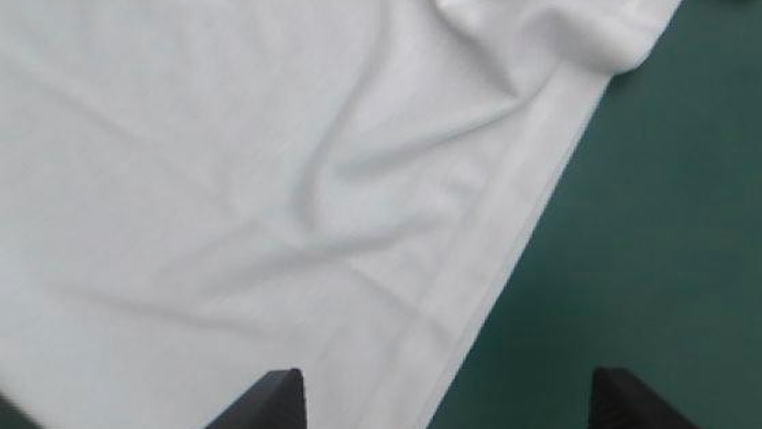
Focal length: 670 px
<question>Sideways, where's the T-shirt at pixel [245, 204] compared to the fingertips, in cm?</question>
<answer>left: 8.5</answer>
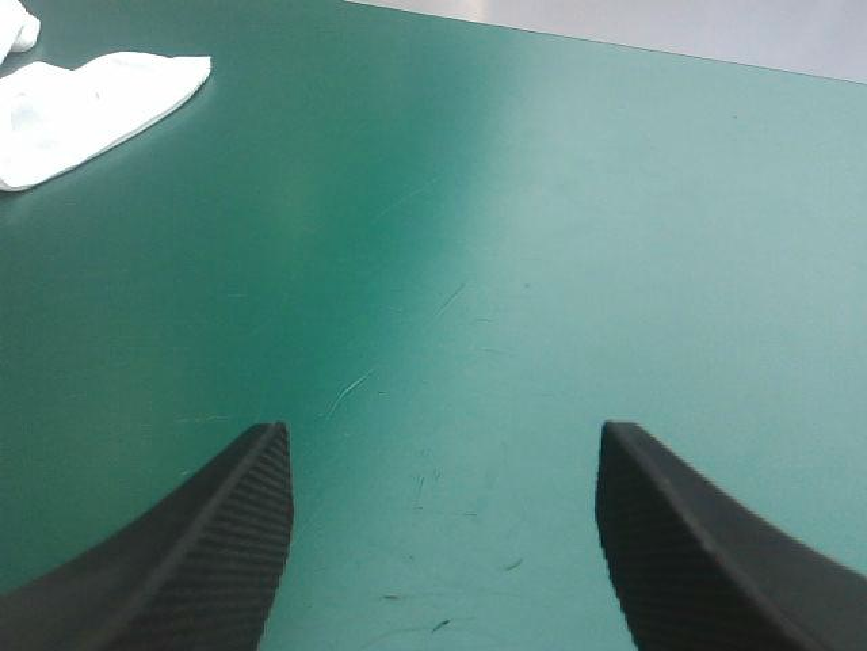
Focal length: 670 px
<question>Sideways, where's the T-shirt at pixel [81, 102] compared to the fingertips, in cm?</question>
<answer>left: 24.0</answer>
